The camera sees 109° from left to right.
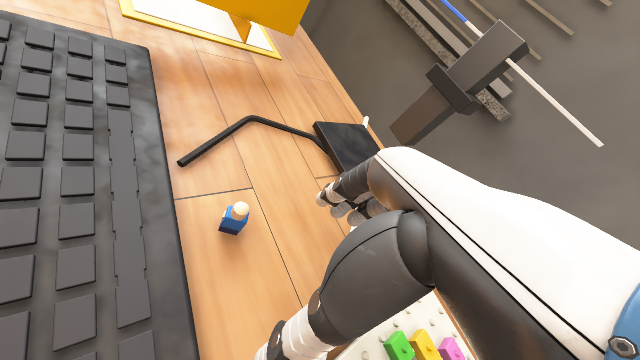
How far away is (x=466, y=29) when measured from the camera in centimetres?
141.7

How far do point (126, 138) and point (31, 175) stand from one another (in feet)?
0.275

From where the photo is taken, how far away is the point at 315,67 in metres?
0.743

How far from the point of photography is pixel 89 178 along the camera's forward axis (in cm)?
23.0

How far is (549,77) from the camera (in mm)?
1186

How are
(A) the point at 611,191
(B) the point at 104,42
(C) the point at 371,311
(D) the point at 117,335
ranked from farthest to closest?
(A) the point at 611,191 → (B) the point at 104,42 → (D) the point at 117,335 → (C) the point at 371,311

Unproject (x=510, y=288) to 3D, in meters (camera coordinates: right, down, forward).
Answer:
(0.051, 0.029, 0.062)

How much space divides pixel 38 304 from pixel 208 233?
138 mm

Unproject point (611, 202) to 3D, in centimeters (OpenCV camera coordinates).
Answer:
(136.8, 10.6, 108.7)

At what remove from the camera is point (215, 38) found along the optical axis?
522mm

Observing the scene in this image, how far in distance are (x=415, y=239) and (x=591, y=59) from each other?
5.517 ft

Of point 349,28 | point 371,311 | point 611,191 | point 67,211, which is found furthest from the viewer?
point 349,28

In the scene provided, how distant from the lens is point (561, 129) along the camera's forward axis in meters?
1.177

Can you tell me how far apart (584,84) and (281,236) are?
5.301ft

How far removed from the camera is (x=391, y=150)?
15.4 centimetres

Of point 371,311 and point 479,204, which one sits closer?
point 479,204

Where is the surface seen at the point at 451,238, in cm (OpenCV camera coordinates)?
(4.6, 2.0, 8.1)

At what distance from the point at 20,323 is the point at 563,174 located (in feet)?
5.873

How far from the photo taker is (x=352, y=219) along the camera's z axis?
28.4cm

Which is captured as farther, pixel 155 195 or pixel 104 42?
pixel 104 42

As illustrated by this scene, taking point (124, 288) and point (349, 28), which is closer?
point (124, 288)

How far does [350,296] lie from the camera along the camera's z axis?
0.348 feet

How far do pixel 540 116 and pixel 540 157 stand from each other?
217 millimetres
